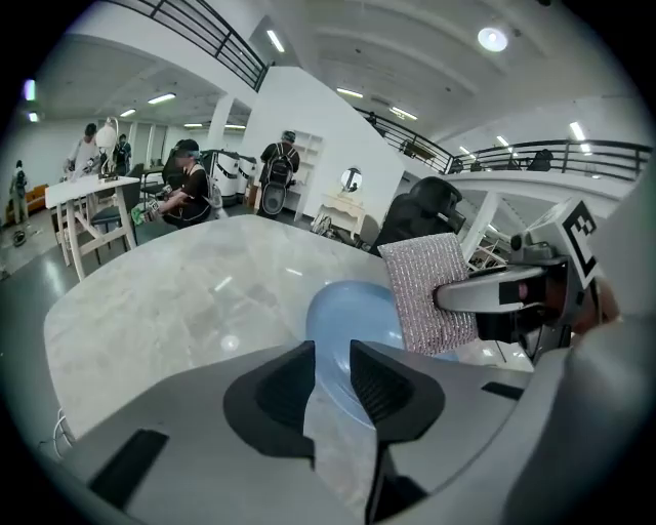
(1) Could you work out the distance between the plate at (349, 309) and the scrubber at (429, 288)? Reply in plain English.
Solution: Approximately 14.4 centimetres.
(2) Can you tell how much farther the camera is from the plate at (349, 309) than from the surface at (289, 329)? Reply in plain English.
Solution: Looks like 6.3 centimetres.
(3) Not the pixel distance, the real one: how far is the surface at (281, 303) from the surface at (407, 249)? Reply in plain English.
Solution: Looks like 19.1 centimetres.
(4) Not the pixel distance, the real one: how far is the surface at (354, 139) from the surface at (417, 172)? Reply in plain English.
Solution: About 235.0 centimetres, straight-line.
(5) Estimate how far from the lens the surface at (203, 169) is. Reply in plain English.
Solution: It's 120.5 centimetres away.
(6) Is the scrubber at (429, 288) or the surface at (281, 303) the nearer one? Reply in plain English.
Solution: The scrubber at (429, 288) is closer to the camera.
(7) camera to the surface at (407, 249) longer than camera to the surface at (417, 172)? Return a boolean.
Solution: False
